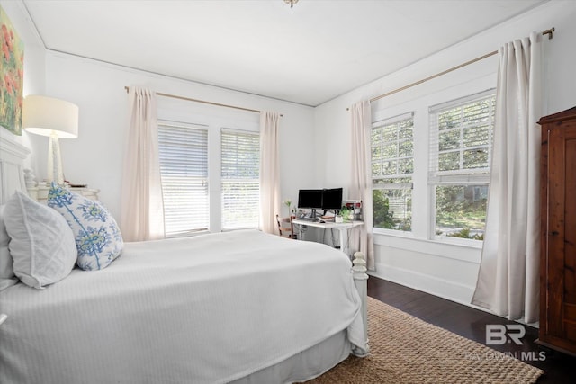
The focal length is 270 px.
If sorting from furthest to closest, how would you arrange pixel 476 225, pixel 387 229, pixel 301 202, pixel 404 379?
pixel 301 202
pixel 387 229
pixel 476 225
pixel 404 379

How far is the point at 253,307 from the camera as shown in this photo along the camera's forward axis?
138cm

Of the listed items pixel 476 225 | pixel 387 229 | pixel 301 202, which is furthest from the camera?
pixel 301 202

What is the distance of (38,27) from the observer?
258 centimetres

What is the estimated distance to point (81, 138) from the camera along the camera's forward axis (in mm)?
3141

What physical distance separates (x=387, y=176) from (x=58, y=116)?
3643 millimetres

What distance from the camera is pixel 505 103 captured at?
7.99 ft

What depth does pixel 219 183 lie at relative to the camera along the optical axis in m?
4.03

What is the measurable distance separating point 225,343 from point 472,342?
1.94 meters

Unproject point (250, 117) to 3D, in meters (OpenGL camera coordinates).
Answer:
(-0.61, 1.21, -4.33)

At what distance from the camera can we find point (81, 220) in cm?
140

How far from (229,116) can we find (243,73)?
77cm

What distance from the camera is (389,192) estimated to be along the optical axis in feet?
12.1

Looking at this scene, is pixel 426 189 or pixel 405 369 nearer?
pixel 405 369

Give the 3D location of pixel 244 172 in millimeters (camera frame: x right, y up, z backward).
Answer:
(-700, 317, -4277)

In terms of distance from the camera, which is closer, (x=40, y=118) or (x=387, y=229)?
(x=40, y=118)

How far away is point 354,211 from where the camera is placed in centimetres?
387

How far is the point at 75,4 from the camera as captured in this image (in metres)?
2.27

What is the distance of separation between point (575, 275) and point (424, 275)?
1504 millimetres

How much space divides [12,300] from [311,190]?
3.69 metres

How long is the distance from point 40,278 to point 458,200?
347 cm

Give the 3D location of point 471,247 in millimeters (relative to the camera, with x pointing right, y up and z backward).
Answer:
(1892, -576, -2756)

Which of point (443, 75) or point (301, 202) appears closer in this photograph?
point (443, 75)
